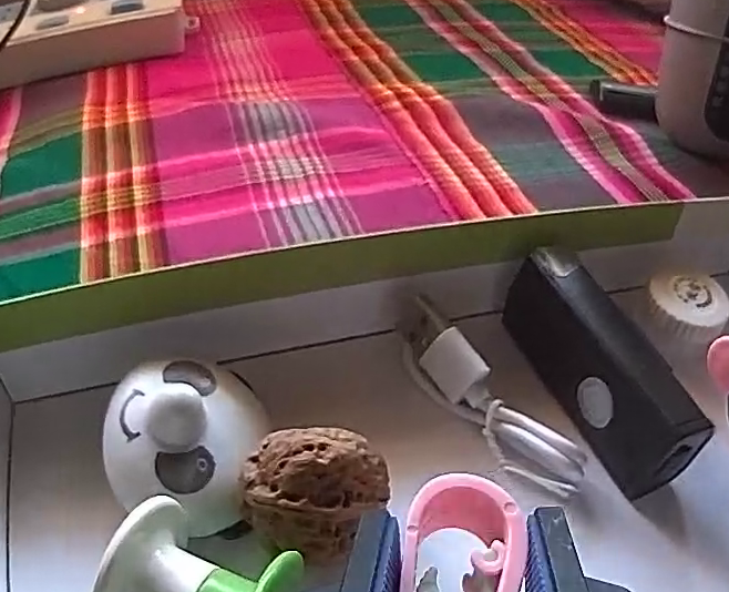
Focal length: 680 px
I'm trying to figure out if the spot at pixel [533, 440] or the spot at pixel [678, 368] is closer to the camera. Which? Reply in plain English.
It looks like the spot at pixel [533, 440] is nearer.
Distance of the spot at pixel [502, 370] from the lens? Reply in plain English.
It's 180 millimetres away.
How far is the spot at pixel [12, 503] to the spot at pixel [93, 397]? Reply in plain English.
I get 36 millimetres.
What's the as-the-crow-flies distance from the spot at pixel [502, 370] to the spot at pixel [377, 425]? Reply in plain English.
Approximately 38 millimetres.
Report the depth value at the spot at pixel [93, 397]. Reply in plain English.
The spot at pixel [93, 397] sits about 168 millimetres away.
